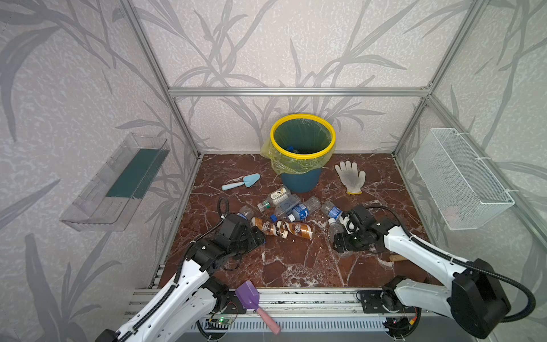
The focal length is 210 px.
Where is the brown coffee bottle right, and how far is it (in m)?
(304, 230), 0.873 m
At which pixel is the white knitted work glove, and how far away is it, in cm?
(353, 179), 110.5 cm
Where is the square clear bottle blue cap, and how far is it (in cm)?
(290, 203), 96.7 cm
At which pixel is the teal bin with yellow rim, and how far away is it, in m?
(300, 136), 1.017 m
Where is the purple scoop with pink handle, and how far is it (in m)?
(246, 292), 0.759 m
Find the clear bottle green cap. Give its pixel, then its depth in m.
(265, 205), 0.974 m
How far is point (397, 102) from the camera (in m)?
1.045
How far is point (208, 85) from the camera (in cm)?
96.7
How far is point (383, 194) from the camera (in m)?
1.061
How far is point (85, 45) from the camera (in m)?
0.593
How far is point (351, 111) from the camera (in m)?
1.083
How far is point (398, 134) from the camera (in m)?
1.197
